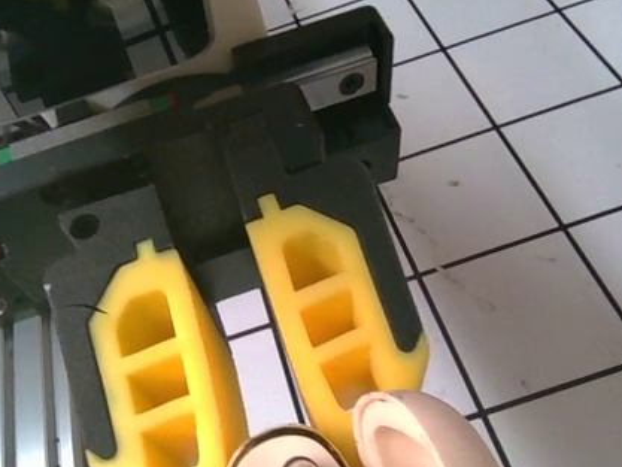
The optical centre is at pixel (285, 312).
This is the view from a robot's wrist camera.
Can you work out the 3D position of the tile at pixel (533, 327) relative to the camera? Please use x right, y up, z backward and give the numbers in cm.
14.9, -0.9, -35.4
